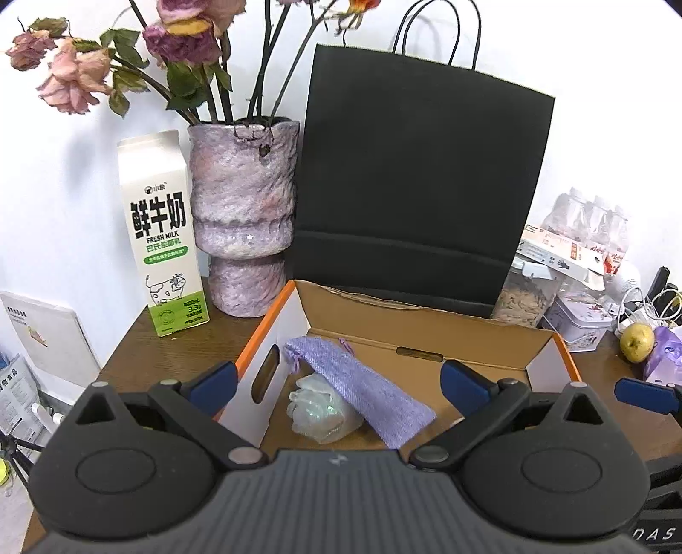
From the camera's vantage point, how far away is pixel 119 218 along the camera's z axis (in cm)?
44.0

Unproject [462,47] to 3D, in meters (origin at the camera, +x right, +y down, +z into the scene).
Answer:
(0.159, -0.305, 0.304)

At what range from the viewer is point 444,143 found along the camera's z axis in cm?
27.8

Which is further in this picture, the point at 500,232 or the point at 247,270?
the point at 247,270

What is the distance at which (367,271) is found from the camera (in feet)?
1.170

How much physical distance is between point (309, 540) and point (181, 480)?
27 millimetres

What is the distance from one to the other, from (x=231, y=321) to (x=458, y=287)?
0.283 metres

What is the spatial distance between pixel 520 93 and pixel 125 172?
0.393 m

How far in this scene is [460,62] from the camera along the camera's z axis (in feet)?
1.036

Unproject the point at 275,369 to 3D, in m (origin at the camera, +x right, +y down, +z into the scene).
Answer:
(-0.062, 0.081, 0.293)

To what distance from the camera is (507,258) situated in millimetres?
329

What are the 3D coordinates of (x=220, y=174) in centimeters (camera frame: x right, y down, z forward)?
(-11.6, -10.7, 28.3)

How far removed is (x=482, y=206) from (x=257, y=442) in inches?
12.42

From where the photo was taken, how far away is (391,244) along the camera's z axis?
1.112 feet

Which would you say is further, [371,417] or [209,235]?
[209,235]

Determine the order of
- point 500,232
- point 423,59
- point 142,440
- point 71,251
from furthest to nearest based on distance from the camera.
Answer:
1. point 71,251
2. point 500,232
3. point 423,59
4. point 142,440

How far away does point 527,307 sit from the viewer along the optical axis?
386 mm

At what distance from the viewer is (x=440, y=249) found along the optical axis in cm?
33.6

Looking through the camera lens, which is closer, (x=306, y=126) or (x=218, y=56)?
(x=218, y=56)

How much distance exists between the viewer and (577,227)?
0.402 metres

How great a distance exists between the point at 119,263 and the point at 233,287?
0.304 metres

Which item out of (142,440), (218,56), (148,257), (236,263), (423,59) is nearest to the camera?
(142,440)

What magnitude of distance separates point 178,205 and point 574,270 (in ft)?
1.504
